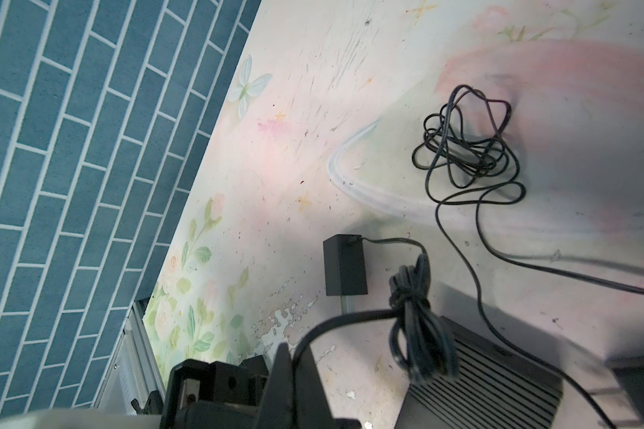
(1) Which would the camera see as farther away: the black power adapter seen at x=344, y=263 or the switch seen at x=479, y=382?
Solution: Out of the black power adapter seen at x=344, y=263 and the switch seen at x=479, y=382, the one further from the camera is the black power adapter.
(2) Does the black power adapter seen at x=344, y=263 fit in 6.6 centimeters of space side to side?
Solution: Yes.
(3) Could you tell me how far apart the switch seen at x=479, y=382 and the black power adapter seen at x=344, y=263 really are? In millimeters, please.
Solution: distance from the switch seen at x=479, y=382 to the black power adapter seen at x=344, y=263 is roughly 115 millimeters
